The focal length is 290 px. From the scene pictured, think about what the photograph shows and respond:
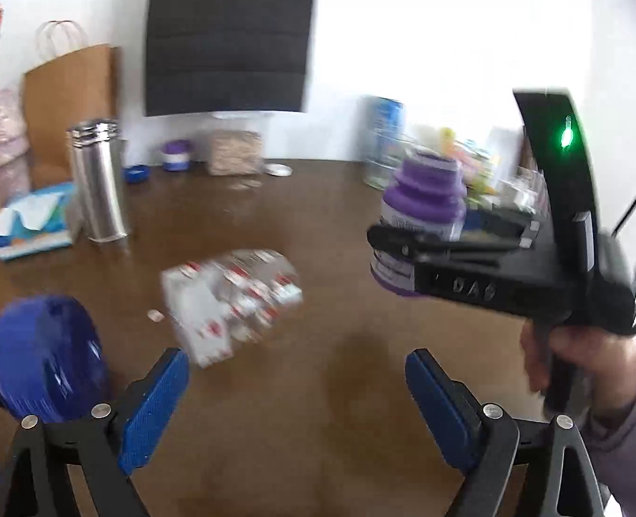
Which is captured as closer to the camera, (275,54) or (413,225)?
(413,225)

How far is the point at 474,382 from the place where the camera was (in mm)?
218

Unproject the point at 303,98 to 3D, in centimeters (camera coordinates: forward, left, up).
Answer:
(39.3, 1.8, 24.4)

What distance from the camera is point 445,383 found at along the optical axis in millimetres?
83

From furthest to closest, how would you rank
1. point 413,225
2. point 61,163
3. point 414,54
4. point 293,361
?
point 414,54 > point 61,163 > point 293,361 > point 413,225

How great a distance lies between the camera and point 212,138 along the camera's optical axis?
42.7cm

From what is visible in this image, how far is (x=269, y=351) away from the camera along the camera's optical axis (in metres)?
0.214

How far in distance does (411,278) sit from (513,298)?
3.78 inches

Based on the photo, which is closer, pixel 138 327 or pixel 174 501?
pixel 174 501

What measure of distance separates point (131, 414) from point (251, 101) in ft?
1.377

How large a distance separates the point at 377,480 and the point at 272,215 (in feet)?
1.092

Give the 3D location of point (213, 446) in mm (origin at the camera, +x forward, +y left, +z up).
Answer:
(144, 63, -116)

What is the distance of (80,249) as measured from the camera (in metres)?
0.259

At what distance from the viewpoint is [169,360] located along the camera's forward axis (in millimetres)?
93

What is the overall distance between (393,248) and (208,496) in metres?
0.193

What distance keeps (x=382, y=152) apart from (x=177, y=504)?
566 mm

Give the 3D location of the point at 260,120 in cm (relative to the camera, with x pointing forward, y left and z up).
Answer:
(51.3, 10.7, 26.9)

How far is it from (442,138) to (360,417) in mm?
659

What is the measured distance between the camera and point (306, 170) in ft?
1.825

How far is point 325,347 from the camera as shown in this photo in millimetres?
227

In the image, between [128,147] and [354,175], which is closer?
[128,147]

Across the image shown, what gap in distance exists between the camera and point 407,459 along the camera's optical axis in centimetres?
15.6

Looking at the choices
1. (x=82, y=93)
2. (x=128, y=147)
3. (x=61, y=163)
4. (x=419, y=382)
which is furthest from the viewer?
(x=128, y=147)
